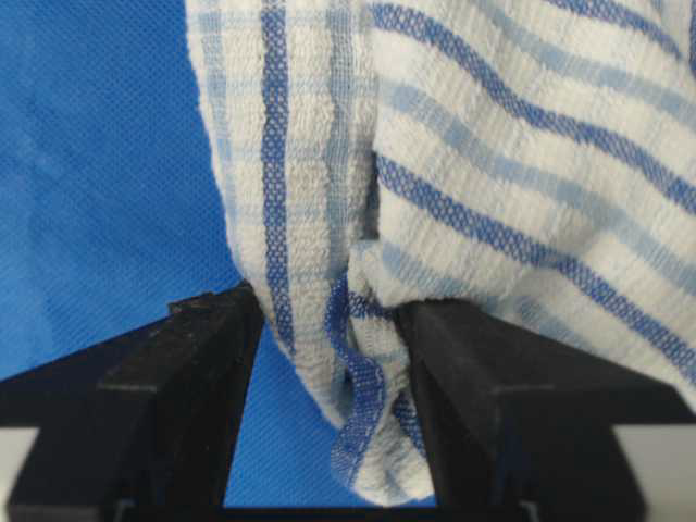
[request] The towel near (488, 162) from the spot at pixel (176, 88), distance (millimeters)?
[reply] The distance is about 77mm.
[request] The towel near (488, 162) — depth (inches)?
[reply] Close to 5.8in.
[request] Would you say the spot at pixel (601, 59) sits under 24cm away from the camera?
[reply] Yep.
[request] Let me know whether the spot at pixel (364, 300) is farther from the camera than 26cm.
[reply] Nope.
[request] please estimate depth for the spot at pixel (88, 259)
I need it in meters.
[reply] It's 0.174m away.
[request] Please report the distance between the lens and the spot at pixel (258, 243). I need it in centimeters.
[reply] Estimated at 15.7cm.
